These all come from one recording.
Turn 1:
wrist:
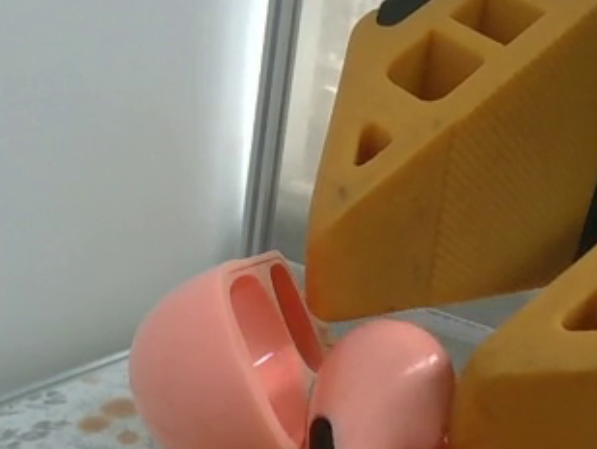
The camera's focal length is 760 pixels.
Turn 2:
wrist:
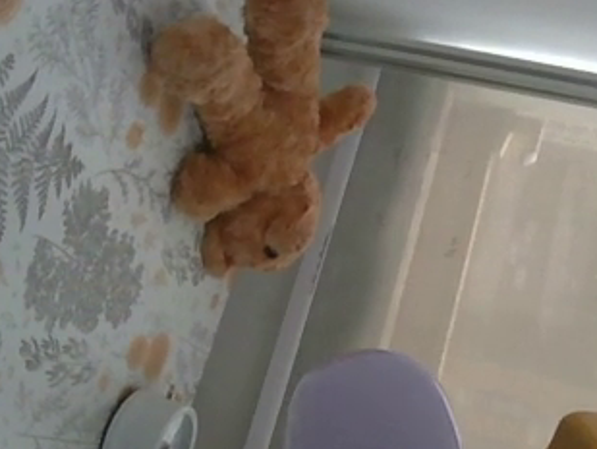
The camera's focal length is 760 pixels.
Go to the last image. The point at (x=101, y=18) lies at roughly 515 mm from the camera.
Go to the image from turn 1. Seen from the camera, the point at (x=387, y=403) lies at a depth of 72 mm.
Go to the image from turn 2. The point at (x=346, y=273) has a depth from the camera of 944 mm.
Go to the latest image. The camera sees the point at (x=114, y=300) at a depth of 599 mm.
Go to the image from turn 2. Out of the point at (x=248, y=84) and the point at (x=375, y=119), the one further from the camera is the point at (x=375, y=119).
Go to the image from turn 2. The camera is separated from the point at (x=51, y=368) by 534 mm.
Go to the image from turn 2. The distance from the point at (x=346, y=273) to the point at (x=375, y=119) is 219 mm.
